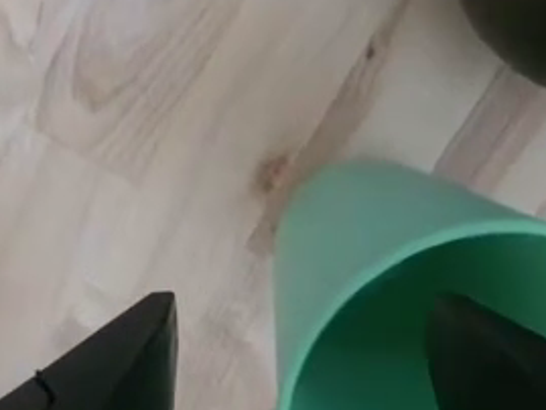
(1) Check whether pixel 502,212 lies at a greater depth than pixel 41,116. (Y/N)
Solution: N
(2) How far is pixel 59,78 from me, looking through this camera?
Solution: Approximately 22.8 centimeters.
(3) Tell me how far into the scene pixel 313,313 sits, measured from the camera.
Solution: Its depth is about 13.3 centimeters.
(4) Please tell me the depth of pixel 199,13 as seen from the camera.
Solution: About 22.7 centimeters from the camera.
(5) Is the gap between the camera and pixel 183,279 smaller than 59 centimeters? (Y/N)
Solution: Y
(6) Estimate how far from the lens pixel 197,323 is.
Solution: 26.1 centimeters.
